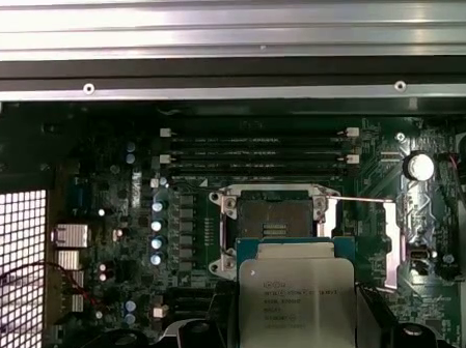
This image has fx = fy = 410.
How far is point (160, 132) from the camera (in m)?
0.33
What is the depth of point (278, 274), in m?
0.15
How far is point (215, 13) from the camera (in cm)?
35.9
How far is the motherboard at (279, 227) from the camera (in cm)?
31.0
